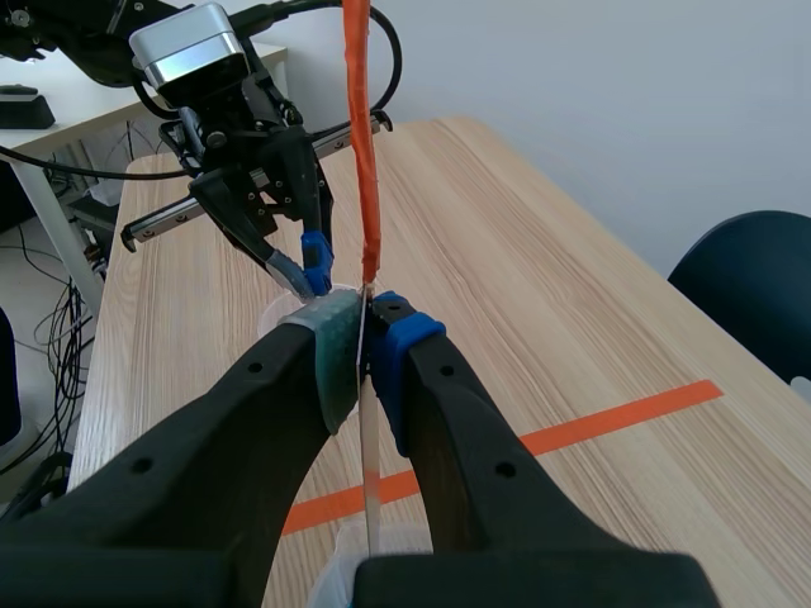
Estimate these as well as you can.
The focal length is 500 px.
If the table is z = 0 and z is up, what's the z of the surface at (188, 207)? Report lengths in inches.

Its height is 7.8 in.

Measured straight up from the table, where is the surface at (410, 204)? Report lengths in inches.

It's 0.0 in up.

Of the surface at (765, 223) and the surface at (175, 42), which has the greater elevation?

It's the surface at (175, 42).

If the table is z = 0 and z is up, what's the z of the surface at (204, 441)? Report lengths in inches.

It's 11.3 in up.

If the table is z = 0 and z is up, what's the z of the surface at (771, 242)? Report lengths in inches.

Its height is 1.8 in.

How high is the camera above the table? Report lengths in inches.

It's 13.7 in up.

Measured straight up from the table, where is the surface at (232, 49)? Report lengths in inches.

Its height is 11.2 in.

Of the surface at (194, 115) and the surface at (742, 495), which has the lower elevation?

It's the surface at (742, 495).

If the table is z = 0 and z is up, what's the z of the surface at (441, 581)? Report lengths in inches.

It's 11.8 in up.

